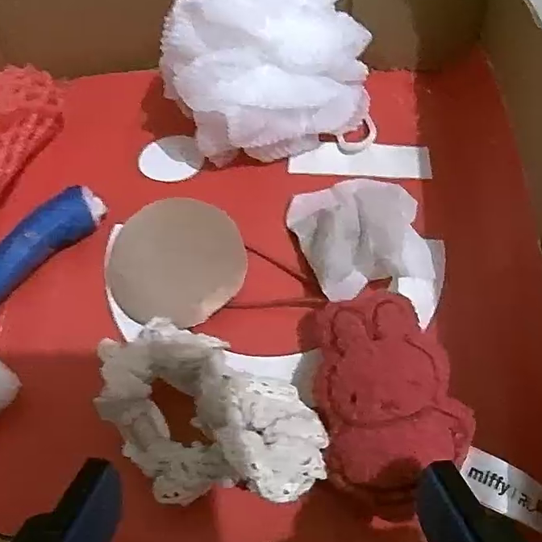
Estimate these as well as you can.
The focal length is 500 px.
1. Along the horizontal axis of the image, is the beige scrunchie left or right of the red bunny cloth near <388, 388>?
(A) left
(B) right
(A)
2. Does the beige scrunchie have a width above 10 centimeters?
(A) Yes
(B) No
(B)
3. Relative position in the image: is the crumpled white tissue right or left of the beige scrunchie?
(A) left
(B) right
(B)
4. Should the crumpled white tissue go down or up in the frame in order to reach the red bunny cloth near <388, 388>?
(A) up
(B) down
(B)
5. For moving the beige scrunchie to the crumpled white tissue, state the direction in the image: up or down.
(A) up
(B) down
(A)
